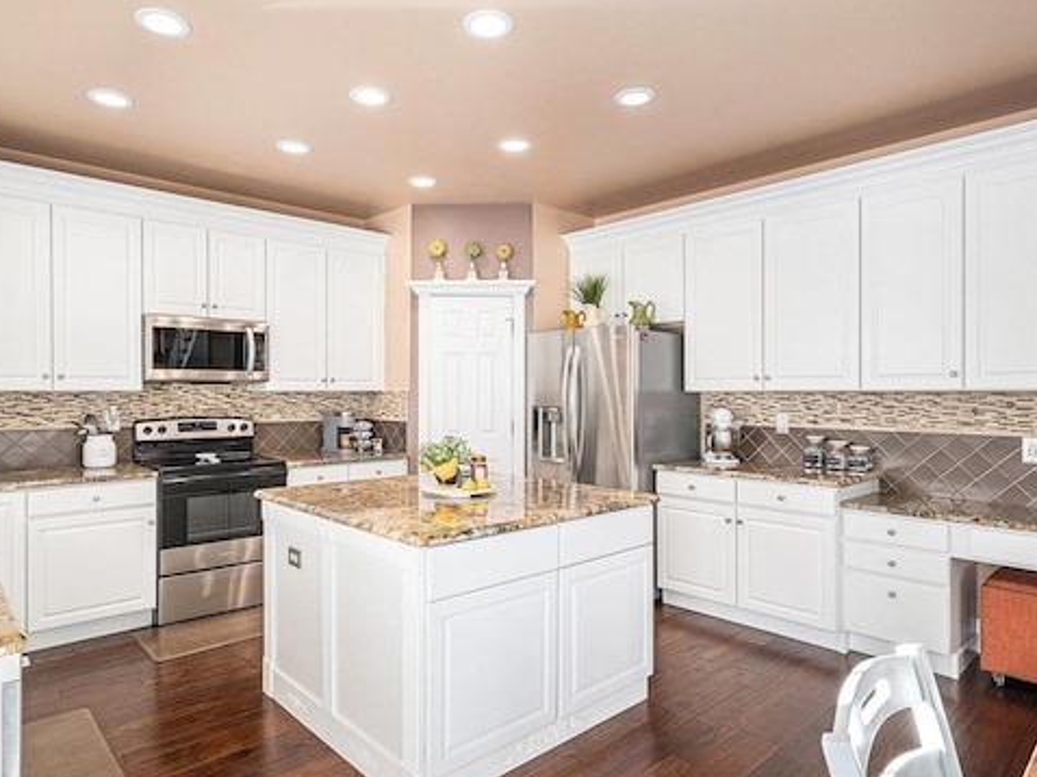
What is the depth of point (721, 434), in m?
4.441
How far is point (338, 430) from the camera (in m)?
5.266
